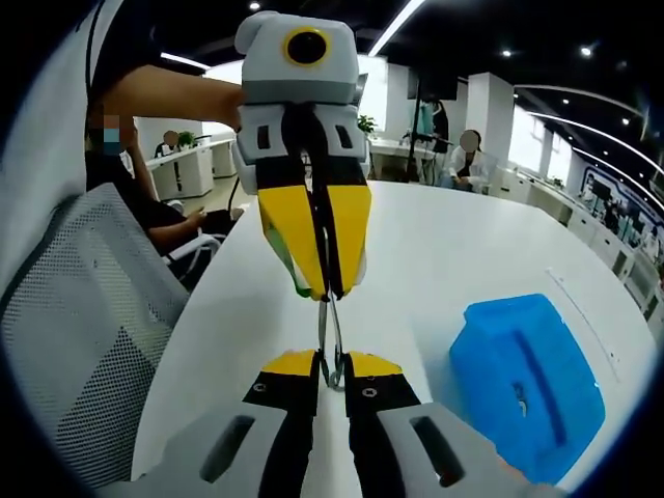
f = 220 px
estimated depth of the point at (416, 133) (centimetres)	148.4
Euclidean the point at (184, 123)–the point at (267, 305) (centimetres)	507.9
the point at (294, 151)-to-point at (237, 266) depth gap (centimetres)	15.0
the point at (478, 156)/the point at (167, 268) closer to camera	point at (167, 268)
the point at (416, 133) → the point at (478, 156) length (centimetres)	92.2
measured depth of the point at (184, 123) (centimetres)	316.6
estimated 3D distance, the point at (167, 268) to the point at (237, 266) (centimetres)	9.1
